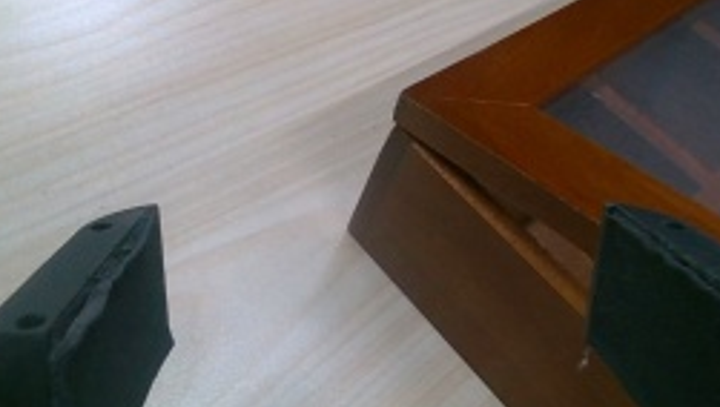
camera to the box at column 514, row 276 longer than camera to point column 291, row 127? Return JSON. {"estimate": false}
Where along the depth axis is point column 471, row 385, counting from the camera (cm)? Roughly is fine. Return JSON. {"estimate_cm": 18}
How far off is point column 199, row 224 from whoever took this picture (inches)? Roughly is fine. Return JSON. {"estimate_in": 7}
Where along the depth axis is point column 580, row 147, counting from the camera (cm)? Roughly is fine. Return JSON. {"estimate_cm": 16}
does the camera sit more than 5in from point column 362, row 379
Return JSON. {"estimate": true}
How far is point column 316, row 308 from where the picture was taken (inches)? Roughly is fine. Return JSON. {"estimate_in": 7}
